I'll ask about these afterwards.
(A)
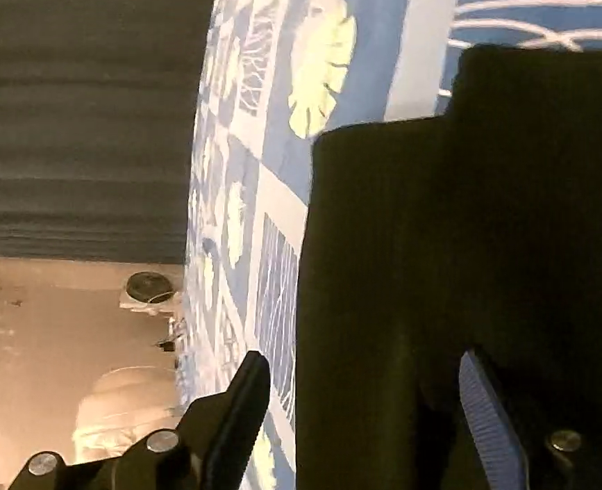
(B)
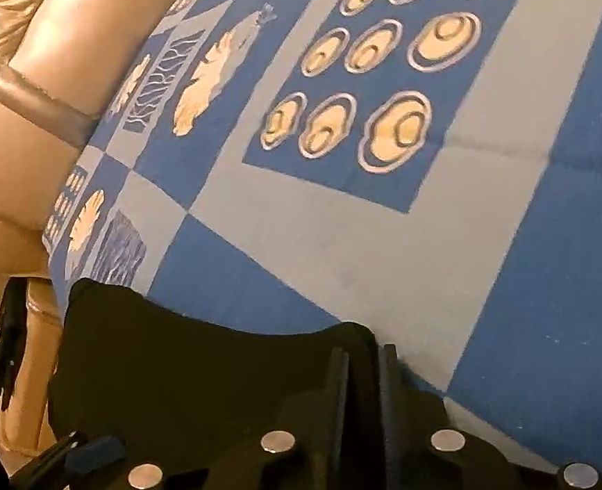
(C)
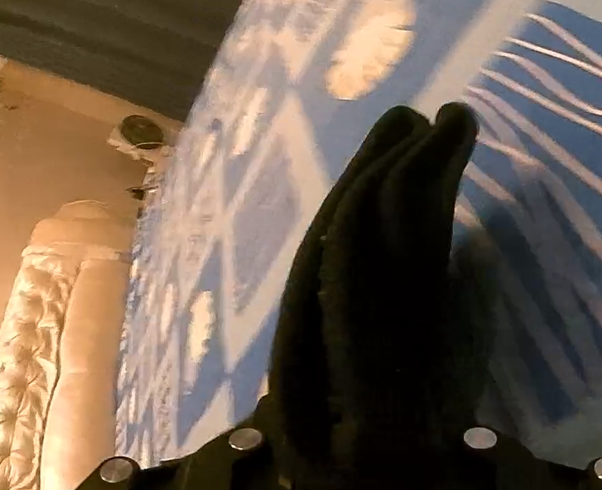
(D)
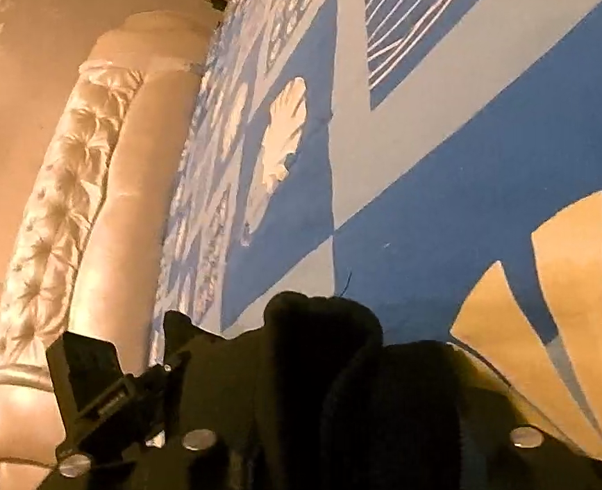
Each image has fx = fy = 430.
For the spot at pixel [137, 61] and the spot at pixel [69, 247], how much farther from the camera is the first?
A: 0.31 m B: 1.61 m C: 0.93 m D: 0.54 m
A
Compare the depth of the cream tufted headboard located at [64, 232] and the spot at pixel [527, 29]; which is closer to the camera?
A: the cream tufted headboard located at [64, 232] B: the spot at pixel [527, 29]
B
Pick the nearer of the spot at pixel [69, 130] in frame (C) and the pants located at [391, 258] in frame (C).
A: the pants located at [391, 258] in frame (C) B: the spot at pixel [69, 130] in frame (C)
A
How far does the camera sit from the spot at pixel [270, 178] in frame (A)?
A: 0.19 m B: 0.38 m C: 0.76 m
B
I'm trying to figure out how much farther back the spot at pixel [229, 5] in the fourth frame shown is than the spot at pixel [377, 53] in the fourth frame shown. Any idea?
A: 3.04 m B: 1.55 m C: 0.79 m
B
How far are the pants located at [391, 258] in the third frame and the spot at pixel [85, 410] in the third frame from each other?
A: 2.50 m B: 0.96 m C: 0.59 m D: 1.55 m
D
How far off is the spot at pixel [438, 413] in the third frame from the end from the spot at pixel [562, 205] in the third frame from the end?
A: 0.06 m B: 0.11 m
A
